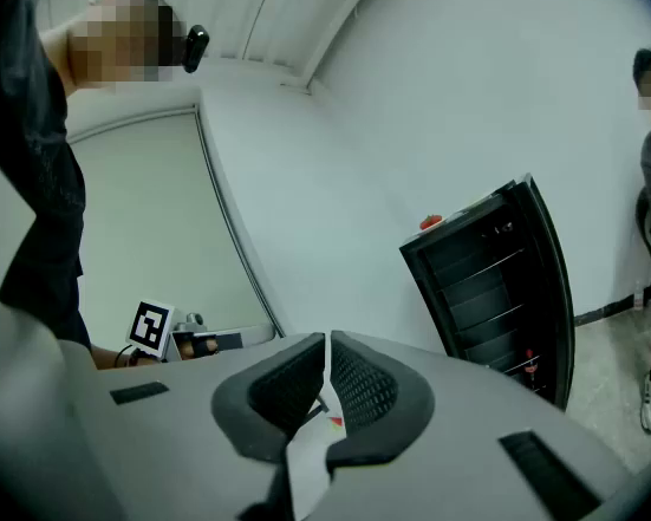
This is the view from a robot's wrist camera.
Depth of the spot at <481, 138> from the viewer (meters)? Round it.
Depth: 0.63 m.

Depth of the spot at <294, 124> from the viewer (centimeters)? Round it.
Maybe 105 cm.

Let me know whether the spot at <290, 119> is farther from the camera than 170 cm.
No.

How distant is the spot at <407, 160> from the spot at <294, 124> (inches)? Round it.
I'd say 32 in.

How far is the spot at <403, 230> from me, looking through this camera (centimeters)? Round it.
That's 120 cm.

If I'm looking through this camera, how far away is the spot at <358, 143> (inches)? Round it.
I'd say 47 in.

